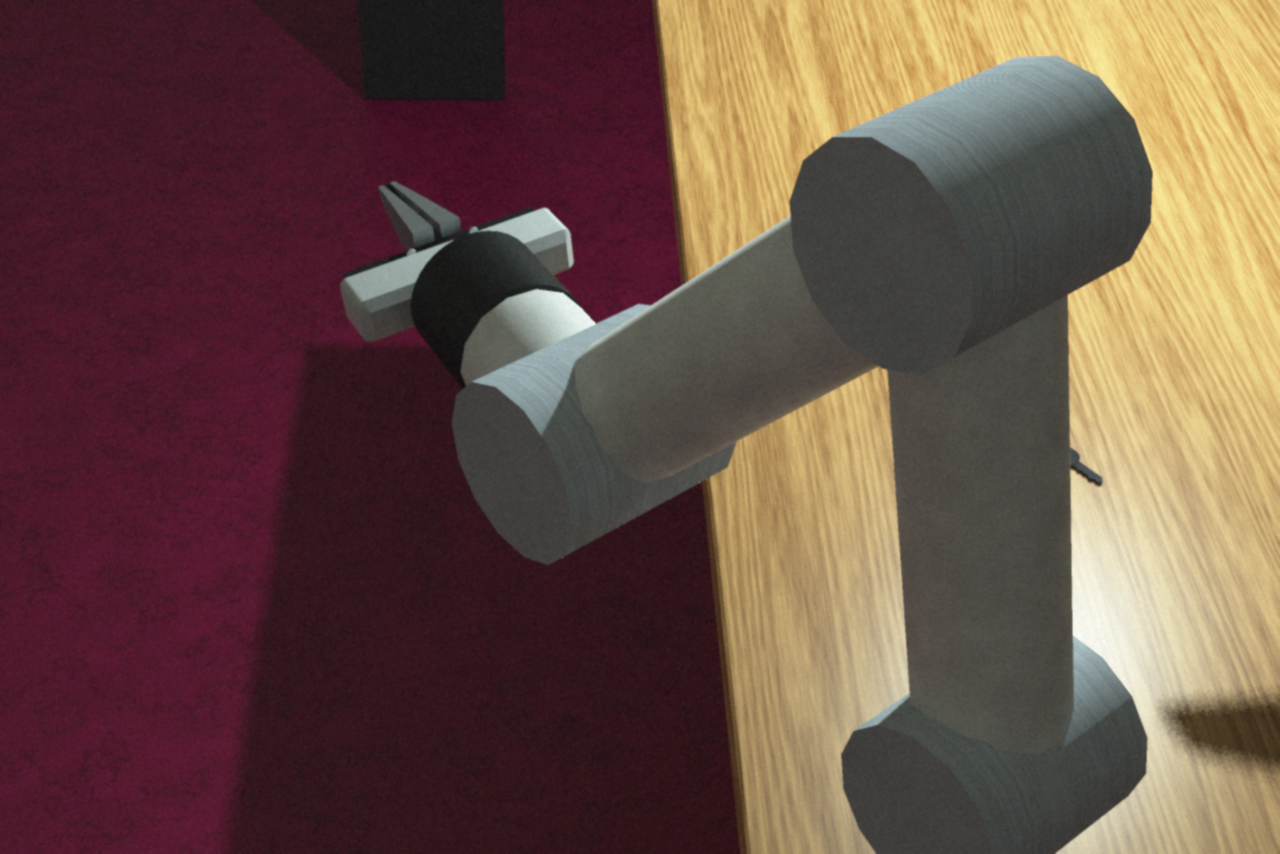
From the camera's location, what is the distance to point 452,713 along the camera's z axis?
1963 mm

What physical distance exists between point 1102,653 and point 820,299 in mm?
502

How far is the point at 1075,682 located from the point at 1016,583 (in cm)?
8.4

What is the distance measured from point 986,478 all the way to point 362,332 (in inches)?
13.84

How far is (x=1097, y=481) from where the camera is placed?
1181 millimetres

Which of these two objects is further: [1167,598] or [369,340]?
[1167,598]

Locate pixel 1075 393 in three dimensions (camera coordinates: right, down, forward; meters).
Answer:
(0.299, -0.023, 1.256)

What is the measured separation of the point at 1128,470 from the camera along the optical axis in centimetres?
119.4

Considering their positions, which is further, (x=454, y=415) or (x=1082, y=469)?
(x=1082, y=469)

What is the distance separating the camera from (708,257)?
4.492 ft

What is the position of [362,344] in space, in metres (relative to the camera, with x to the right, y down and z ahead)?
(-0.373, -0.111, 2.461)

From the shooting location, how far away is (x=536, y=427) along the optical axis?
744 mm

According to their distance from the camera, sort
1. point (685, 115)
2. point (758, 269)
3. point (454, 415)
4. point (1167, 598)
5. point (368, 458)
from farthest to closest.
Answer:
1. point (368, 458)
2. point (685, 115)
3. point (1167, 598)
4. point (454, 415)
5. point (758, 269)

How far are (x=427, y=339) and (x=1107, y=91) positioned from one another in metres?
0.365

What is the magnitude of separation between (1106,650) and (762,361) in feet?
1.559

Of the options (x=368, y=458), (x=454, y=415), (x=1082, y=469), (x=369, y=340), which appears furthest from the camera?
(x=368, y=458)

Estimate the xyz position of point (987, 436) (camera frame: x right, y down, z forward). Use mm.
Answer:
(122, 3, 641)

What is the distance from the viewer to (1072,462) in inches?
47.02

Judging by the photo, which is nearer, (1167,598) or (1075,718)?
(1075,718)

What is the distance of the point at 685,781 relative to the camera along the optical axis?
190.1 centimetres

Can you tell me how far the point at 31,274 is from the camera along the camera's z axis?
8.403 feet

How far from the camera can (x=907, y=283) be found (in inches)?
23.82

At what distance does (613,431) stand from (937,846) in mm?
210
